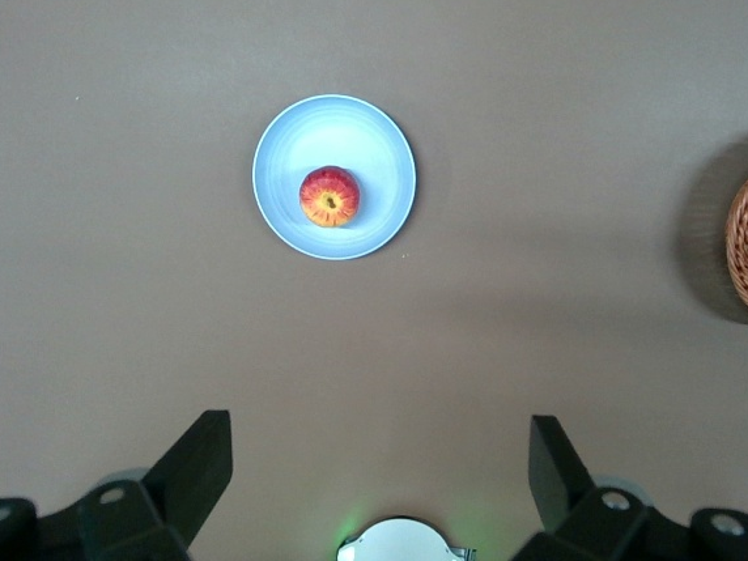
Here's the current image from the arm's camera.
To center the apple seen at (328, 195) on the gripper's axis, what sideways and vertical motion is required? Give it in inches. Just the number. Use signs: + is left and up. [3.4, 3.6]
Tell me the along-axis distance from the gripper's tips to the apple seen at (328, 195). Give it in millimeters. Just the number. 426
